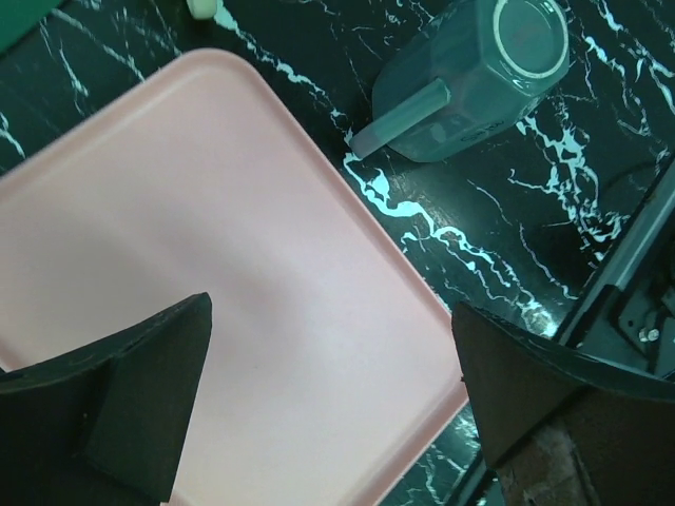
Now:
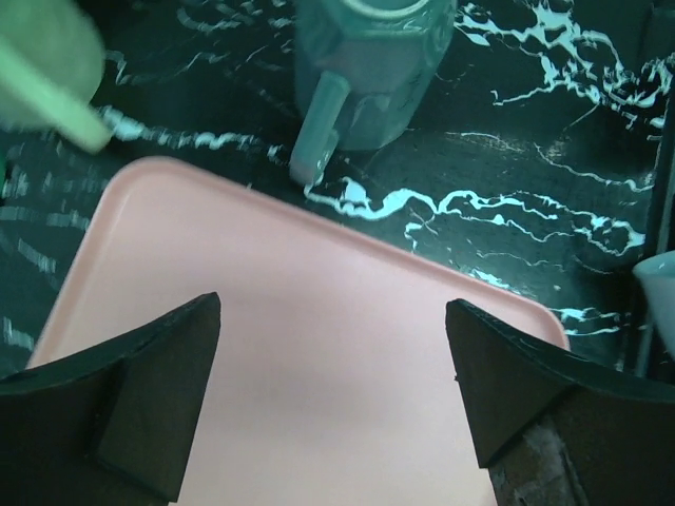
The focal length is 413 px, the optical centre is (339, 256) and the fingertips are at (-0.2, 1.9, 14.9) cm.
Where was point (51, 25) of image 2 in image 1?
out of view
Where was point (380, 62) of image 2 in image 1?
[487, 97]
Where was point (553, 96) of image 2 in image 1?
[547, 197]
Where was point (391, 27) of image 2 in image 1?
[512, 78]
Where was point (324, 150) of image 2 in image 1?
[390, 138]
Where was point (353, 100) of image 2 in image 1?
[437, 114]
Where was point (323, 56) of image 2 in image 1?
[448, 66]
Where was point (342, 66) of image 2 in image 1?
[456, 83]
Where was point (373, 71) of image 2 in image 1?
[477, 100]
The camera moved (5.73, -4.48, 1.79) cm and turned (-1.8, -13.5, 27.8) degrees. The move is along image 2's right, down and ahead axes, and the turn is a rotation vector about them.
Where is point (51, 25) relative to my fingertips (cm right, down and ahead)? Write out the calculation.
Match in image 1: out of view, so can't triangulate
Estimated depth: about 21.7 cm
Right of the camera: about -15.3 cm
Down from the camera: about -12.3 cm
From the fingertips = (right, down, depth) - fingertips = (-15.3, -12.3, 21.7) - (-0.2, 1.9, 14.9) = (-15.1, -14.2, 6.8) cm
Between the fingers? no
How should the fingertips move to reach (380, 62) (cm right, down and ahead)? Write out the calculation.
Match in image 1: (487, 97)
Lens distortion: small
With the camera's turn undone = (487, 97) rotated by (1.8, 13.5, -27.8) degrees = (497, -15)
Disparity in x = 497 - 380 = 117 px
Pixels from centre = 497 - 339 = 158 px
Depth = (focal length * move right - pixels from centre * move ahead) / disparity = (413 * 5.73 - 158 * 1.79) / 117 = (2366.49 - 282.82) / 117 = 2083.67 / 117 = 17.8 cm
Right of the camera = (x - centre x) * depth / focal length = (380 - 339) * 17.8 / 413 = 1.8 cm
Down from the camera = (y - centre y) * depth / focal length = (62 - 256) * 17.8 / 413 = -8.4 cm
From the fingertips = (right, down, depth) - fingertips = (1.8, -8.4, 17.8) - (-0.2, 1.9, 14.9) = (2.0, -10.3, 2.9) cm
Between the fingers? no
